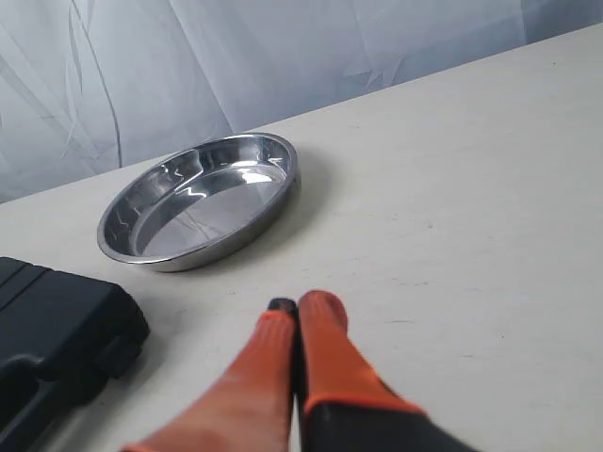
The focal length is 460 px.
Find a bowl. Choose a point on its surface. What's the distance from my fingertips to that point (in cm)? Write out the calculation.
Where the fingertips would meet: pixel (298, 331), depth ≈ 12.0 cm
Bowl: pixel (201, 199), depth ≈ 57.9 cm
Ahead = object depth - fingertip depth = 57.9 - 12.0 = 45.9 cm
Right of the fingertips ≈ -12.3 cm
Down from the fingertips ≈ -4.3 cm
Total distance = √(ahead² + right² + down²) = √(45.9² + (-12.3)² + (-4.3)²) = 47.7 cm
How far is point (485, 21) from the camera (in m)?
0.676
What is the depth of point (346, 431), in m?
0.063
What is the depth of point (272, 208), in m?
0.457
